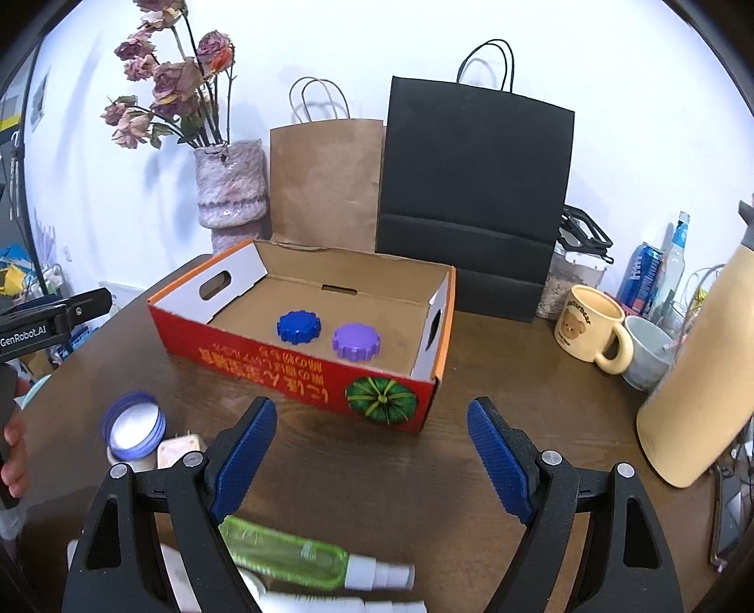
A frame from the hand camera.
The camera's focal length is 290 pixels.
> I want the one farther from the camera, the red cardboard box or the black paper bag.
The black paper bag is further away.
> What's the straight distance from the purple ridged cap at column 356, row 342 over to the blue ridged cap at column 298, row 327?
Best guess: 73 mm.
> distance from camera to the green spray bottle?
It's roughly 120 mm from the lens.
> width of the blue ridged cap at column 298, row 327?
Just about 54 mm.
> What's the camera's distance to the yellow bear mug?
It's roughly 303 mm from the lens.
